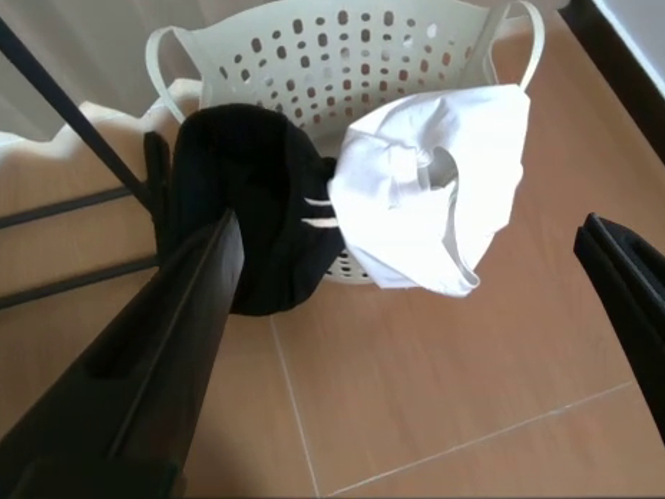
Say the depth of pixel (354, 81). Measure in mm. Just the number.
818
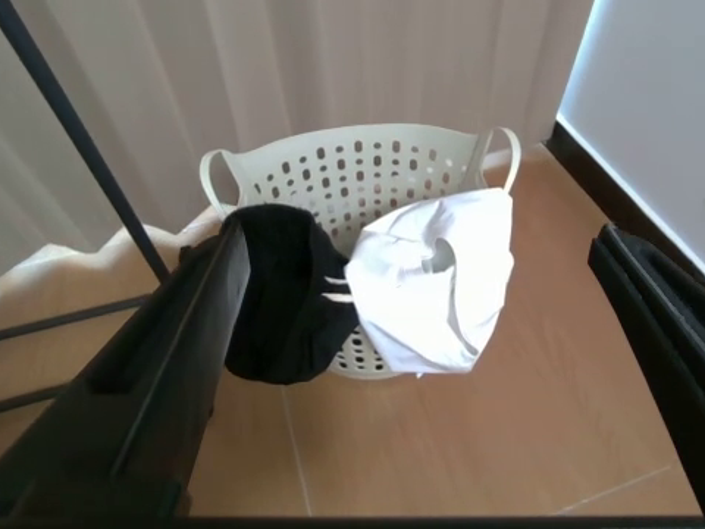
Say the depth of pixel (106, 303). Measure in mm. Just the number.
1060
